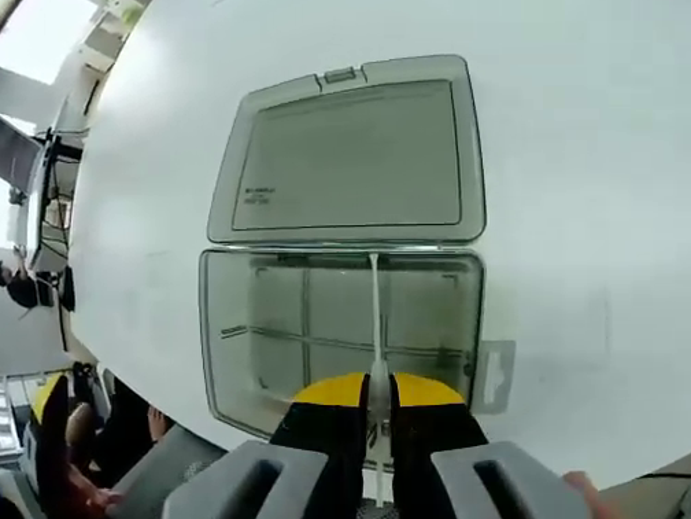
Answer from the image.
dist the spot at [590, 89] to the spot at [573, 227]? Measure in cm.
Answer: approx 10.6 cm
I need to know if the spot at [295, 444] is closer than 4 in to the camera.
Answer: yes
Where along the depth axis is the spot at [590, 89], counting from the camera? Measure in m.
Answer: Looks like 0.120 m.
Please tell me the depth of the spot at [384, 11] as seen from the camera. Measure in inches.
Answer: It's about 7.0 in away.
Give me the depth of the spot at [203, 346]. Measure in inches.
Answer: It's 6.8 in away.
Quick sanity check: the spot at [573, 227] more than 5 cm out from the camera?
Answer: yes
